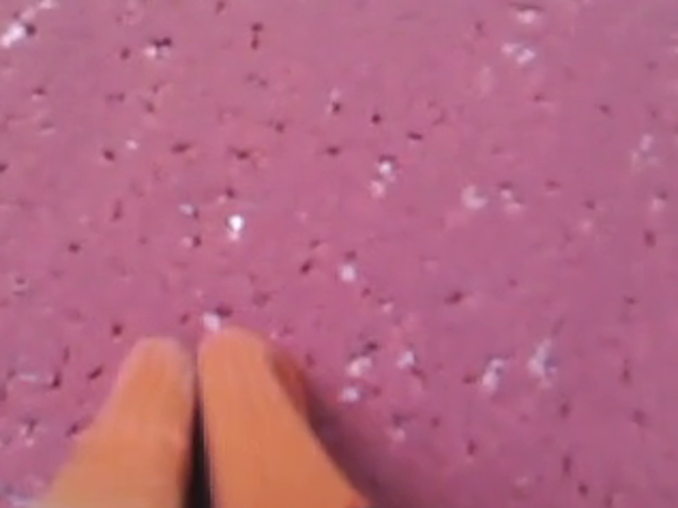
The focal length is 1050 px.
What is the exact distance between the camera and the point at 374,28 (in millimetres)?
130

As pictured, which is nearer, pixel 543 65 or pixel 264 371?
pixel 264 371

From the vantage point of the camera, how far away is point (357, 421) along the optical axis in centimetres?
13.1

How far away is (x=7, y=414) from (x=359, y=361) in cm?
4.2

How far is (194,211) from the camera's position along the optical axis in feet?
0.417

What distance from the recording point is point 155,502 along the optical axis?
83mm

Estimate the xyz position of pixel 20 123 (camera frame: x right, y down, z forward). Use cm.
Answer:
(-3.8, -1.6, 12.3)

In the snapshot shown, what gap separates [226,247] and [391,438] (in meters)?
0.030

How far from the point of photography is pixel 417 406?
0.433ft

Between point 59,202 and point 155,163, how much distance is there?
1.3 centimetres

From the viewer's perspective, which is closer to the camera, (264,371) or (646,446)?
(264,371)

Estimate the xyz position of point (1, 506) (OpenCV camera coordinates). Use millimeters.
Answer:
(-40, 30, 125)

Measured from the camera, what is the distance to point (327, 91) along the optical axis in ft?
0.424

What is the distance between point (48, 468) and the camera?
0.125 meters

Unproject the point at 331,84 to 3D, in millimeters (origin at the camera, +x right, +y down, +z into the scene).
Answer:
(-1, -21, 129)

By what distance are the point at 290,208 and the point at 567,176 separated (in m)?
0.034

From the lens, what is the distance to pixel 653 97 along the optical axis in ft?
0.446

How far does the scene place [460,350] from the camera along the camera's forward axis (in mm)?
132

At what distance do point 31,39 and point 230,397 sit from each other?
0.053m

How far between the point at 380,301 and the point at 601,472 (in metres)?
0.033

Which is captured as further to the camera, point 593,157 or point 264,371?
point 593,157
